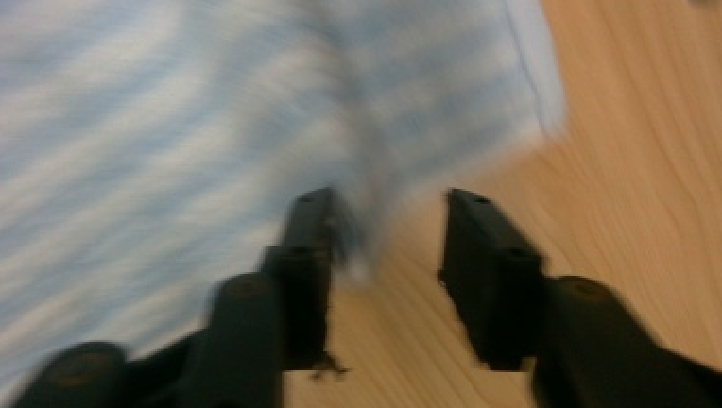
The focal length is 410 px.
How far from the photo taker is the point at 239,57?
13.5cm

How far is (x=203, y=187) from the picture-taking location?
0.140 m

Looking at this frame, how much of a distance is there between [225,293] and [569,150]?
0.157 m

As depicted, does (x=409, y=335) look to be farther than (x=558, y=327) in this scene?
Yes

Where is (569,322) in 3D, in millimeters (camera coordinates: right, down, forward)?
(32, 18, 63)

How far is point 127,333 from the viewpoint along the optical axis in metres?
0.142

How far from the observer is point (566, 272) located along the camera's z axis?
18.6 cm

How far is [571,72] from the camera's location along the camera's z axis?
6.62 inches

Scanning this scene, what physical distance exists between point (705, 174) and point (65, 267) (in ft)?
0.884

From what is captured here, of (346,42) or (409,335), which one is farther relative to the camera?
(409,335)

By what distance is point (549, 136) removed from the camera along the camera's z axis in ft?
0.561

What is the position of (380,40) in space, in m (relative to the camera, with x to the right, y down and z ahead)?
(0.007, -0.058, 0.146)

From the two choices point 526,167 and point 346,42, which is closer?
point 346,42

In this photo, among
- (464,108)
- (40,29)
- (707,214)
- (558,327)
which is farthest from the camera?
(707,214)

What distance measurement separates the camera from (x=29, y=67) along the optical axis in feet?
0.396

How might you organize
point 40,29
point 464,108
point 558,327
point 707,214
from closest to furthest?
1. point 558,327
2. point 40,29
3. point 464,108
4. point 707,214

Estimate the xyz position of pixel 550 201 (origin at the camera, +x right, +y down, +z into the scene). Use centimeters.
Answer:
(8.1, -0.1, 17.7)

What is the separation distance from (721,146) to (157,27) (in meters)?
0.243

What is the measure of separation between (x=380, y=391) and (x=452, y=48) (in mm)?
141

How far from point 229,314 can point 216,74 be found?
0.097 meters

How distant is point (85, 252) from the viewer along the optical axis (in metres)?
0.134

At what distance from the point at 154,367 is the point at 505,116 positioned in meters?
0.148

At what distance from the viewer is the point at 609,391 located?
0.051m
